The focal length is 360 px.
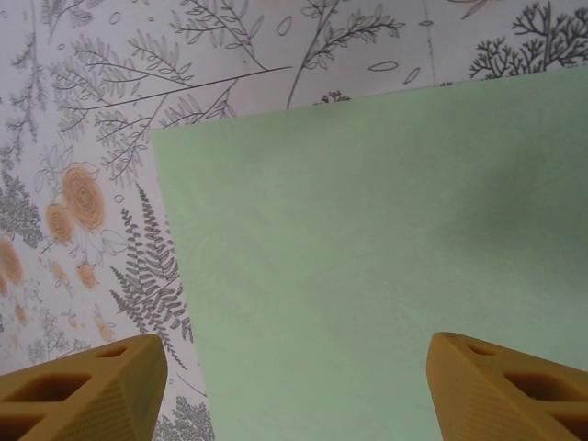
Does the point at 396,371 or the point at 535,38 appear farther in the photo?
the point at 396,371

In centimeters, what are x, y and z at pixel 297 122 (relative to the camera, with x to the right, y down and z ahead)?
(0.1, -3.6, 13.4)

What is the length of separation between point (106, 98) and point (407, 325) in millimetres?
178

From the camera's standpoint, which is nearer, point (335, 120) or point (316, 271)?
point (335, 120)

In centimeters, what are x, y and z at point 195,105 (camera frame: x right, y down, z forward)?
(-4.3, -4.9, 15.6)

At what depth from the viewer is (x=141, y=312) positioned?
0.728 ft

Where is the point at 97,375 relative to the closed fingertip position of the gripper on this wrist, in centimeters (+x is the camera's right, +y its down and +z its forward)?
(-3.9, -0.4, -2.3)

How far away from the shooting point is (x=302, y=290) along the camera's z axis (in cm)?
15.4

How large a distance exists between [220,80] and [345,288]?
3.82 inches

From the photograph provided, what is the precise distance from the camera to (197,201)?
0.171 meters

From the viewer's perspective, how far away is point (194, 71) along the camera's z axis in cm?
15.1

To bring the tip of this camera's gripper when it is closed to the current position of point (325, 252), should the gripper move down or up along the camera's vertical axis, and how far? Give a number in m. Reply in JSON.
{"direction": "up", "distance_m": 0.021}

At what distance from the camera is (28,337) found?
32.8cm

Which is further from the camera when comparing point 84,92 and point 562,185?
point 84,92

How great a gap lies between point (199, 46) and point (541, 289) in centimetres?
15.0

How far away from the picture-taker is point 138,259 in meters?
0.208

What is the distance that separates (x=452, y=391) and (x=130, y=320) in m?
0.208

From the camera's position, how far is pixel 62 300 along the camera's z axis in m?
0.272

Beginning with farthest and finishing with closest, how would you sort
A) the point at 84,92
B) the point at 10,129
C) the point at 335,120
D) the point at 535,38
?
the point at 10,129 → the point at 84,92 → the point at 335,120 → the point at 535,38

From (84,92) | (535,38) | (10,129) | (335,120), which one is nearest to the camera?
(535,38)

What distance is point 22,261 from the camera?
28.8 centimetres

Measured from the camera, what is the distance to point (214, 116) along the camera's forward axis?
0.499 feet

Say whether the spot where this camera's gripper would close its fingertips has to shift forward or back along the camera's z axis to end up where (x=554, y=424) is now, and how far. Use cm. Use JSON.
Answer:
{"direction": "back", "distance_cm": 3.8}

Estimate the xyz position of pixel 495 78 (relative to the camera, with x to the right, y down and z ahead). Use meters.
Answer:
(0.056, -0.039, 0.100)

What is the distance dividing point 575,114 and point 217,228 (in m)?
0.137

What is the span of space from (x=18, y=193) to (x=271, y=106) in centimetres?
22.8

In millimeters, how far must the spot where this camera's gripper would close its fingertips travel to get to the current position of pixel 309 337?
69
